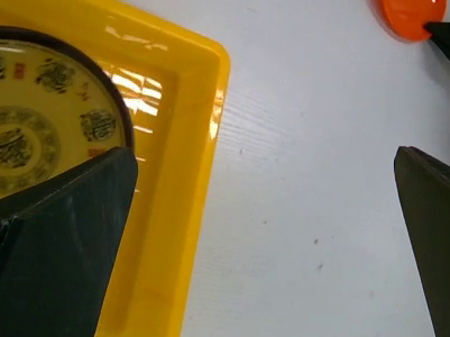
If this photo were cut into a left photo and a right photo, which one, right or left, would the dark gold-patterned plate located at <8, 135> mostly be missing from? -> right
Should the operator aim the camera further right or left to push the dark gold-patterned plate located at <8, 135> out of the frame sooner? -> right
